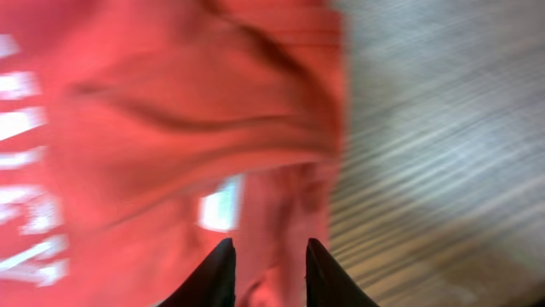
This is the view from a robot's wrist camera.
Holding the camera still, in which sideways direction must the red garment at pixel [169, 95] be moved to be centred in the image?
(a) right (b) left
a

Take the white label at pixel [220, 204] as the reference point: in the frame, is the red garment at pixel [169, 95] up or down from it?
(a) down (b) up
b

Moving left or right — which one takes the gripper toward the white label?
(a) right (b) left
b

